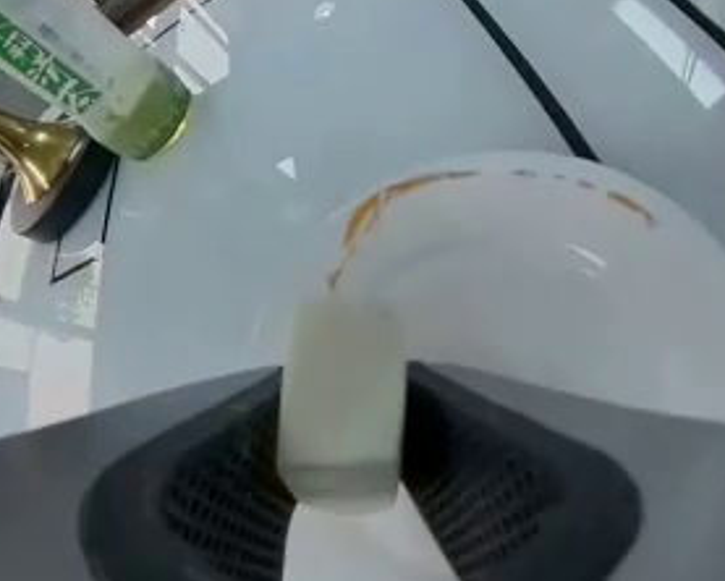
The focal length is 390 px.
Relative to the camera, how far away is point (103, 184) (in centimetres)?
24.7

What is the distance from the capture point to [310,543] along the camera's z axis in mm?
134

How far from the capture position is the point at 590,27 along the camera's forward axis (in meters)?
0.135

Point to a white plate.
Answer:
[624,294]

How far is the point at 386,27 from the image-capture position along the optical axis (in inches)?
7.13

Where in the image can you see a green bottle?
(35,35)

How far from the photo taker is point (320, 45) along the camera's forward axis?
7.77 inches
